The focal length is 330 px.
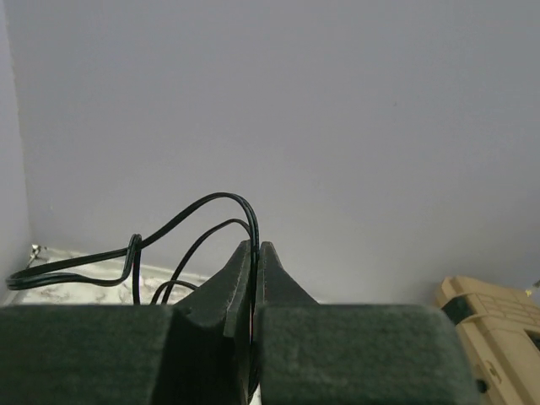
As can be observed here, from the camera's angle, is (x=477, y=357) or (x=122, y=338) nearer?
(x=122, y=338)

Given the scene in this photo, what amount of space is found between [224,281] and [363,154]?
21.32 inches

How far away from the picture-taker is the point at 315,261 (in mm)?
756

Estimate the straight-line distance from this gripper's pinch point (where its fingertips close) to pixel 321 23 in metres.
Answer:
0.436

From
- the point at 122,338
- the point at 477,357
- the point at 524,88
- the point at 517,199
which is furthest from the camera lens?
the point at 517,199

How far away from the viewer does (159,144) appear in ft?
1.853

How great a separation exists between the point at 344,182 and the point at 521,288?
2.059 feet

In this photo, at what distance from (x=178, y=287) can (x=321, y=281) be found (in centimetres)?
33.1

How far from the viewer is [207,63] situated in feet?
1.618

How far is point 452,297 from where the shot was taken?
71.5 centimetres

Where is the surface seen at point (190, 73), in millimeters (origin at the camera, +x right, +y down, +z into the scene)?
(-125, -201, 500)

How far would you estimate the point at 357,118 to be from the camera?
21.84 inches

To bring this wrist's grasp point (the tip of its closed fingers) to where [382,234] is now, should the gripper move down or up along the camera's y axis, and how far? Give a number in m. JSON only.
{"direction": "down", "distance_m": 0.042}

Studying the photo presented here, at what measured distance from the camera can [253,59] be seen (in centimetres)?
49.4

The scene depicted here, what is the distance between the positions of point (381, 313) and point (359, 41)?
1.755 ft

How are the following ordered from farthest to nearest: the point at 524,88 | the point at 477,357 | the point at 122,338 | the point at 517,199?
the point at 517,199 > the point at 477,357 > the point at 524,88 > the point at 122,338

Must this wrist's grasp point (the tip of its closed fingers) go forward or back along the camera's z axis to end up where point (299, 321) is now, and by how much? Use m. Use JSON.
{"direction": "back", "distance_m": 0.116}

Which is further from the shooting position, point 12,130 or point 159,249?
point 159,249

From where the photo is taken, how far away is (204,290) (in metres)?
0.090

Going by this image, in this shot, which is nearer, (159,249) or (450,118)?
(450,118)

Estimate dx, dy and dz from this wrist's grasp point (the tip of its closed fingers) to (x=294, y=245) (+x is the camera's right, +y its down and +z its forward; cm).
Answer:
(5.5, 6.7, 57.4)

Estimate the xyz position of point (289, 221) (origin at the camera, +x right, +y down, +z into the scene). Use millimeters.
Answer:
(35, 30, 681)

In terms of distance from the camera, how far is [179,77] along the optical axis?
50.2 centimetres

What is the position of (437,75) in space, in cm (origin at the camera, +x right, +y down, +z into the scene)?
(26.2, -20.9, 52.1)

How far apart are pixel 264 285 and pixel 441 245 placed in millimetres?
756

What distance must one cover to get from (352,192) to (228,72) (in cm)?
31.7

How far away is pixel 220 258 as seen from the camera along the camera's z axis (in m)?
0.737
